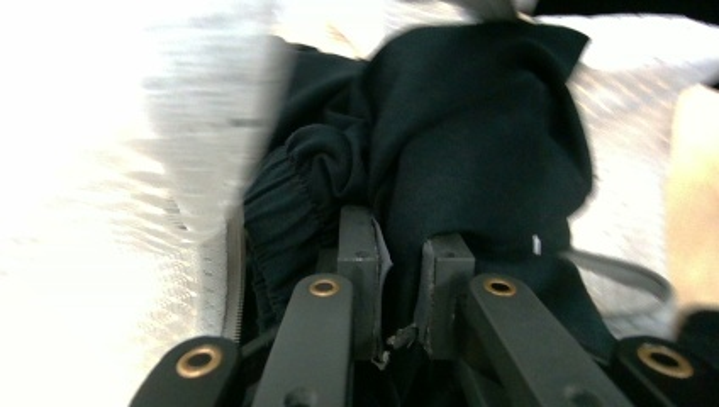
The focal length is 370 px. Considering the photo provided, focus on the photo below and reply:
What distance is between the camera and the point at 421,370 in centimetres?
8.5

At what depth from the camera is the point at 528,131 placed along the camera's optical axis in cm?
10.3

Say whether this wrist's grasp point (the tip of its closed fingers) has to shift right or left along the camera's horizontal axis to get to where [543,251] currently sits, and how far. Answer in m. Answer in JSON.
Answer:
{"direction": "right", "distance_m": 0.038}

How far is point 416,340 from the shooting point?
0.088 metres

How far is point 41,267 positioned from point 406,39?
0.612 ft

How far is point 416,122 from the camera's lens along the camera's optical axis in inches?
4.15

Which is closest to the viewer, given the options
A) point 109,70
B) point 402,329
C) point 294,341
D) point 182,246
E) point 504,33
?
point 294,341

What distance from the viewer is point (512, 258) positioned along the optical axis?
93 millimetres

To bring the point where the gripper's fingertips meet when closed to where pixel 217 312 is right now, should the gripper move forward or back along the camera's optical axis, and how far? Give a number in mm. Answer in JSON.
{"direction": "forward", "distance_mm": 44}

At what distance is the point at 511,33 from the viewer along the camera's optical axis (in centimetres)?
11.9

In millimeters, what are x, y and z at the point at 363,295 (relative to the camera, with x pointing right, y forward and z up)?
(1, 83, -21)

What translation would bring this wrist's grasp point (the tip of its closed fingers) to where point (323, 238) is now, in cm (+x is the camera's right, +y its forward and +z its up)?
(-2.3, 1.7, -0.5)

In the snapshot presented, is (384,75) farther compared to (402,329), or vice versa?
(384,75)

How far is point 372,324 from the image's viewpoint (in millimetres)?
84

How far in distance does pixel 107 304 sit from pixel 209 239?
49mm

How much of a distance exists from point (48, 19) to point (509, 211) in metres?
0.316

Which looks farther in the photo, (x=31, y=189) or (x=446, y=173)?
(x=31, y=189)

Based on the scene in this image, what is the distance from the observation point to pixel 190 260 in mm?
172

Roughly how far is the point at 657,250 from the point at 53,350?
0.931 feet

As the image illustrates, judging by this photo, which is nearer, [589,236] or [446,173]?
[446,173]

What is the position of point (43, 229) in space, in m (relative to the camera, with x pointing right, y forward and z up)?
(-0.152, 0.175, -0.012)

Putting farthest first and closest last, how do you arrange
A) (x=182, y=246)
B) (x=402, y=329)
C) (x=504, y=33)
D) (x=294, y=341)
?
(x=182, y=246)
(x=504, y=33)
(x=402, y=329)
(x=294, y=341)

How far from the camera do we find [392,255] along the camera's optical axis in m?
0.095

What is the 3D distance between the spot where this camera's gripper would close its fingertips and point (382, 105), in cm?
4.4

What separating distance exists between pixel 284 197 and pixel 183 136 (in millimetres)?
107

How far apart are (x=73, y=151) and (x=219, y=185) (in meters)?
0.083

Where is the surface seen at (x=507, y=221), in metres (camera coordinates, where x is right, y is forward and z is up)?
(0.037, 0.093, -0.004)
